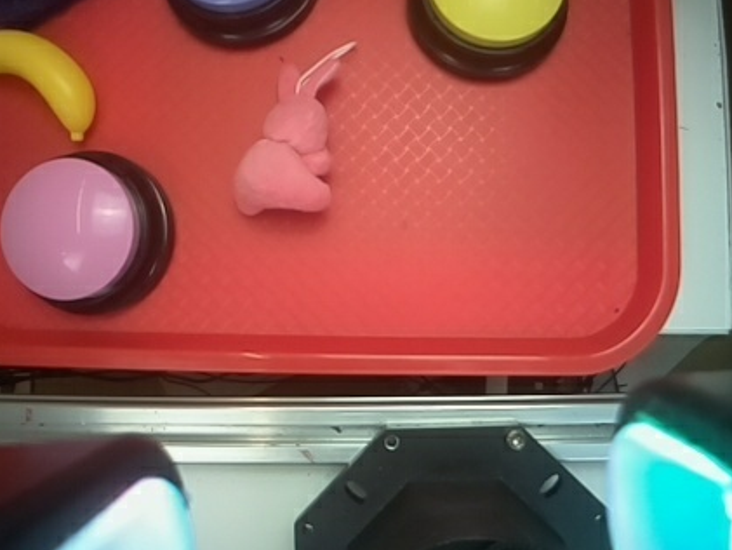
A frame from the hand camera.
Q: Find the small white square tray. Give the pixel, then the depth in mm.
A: There isn't a small white square tray in this view.
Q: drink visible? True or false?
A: False.
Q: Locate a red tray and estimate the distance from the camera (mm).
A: (642, 101), 301mm
